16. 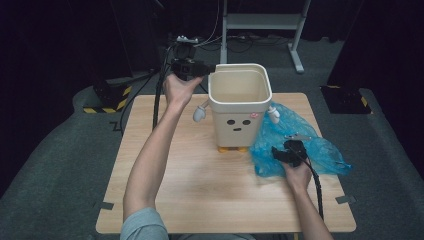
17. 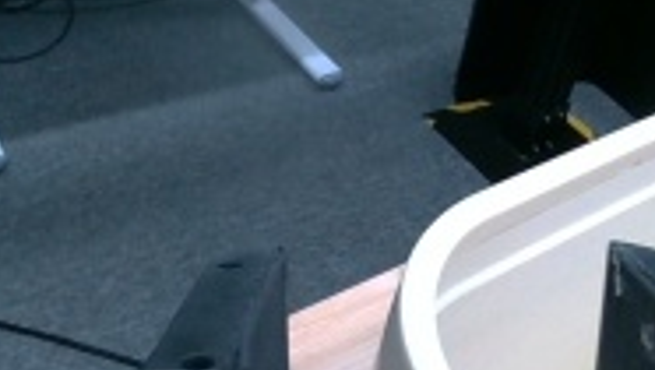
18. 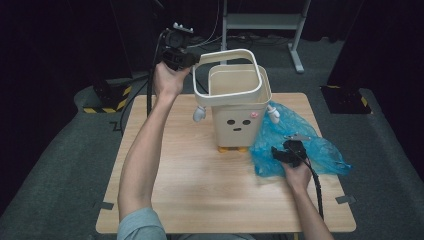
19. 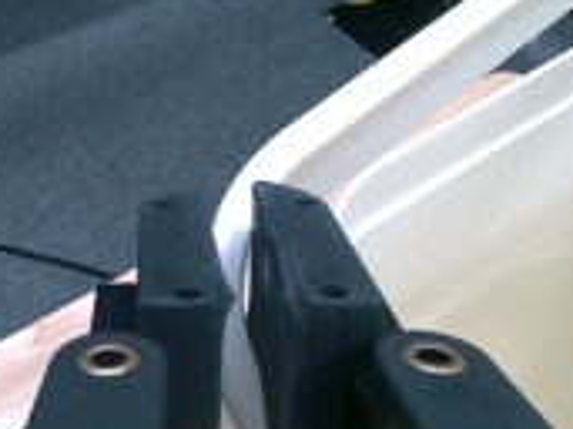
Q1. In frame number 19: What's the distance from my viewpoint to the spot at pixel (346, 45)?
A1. 1.67m.

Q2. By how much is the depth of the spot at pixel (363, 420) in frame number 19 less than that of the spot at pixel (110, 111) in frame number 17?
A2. 1.56m.

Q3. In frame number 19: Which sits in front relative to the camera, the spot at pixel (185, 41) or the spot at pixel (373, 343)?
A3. The spot at pixel (373, 343).

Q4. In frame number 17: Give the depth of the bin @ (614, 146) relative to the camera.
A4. 0.17m.

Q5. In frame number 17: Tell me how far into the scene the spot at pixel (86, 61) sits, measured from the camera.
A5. 1.77m.

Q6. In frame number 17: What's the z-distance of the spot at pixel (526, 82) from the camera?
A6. 1.59m.

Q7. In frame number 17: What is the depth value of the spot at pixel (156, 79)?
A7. 1.74m.

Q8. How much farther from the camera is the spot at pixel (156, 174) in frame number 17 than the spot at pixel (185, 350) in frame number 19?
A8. 1.43m.

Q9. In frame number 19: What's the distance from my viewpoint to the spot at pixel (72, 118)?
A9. 1.45m.

